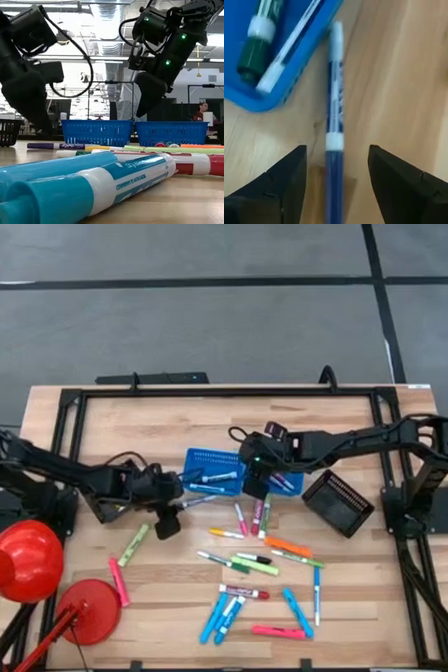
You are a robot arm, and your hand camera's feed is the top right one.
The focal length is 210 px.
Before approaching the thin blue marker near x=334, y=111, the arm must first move 0.1 centimeters left and 1.4 centimeters up.
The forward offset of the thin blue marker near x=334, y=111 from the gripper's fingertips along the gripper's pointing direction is 3.1 centimeters.
